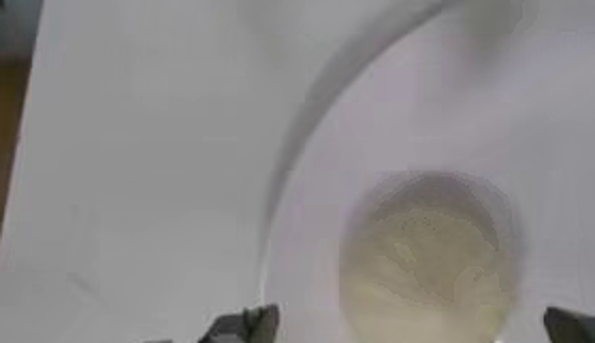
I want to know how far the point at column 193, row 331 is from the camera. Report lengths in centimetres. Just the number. 36.2
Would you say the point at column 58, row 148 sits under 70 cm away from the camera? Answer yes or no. yes
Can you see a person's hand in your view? No, there is no person's hand in view.
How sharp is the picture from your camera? It is quite blurry, with soft edges and little fine detail.
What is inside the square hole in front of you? The opening in front of you is round rather than square, and something pale yellowish shows inside it.
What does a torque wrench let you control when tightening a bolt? It lets you control how much turning force is applied to the bolt.
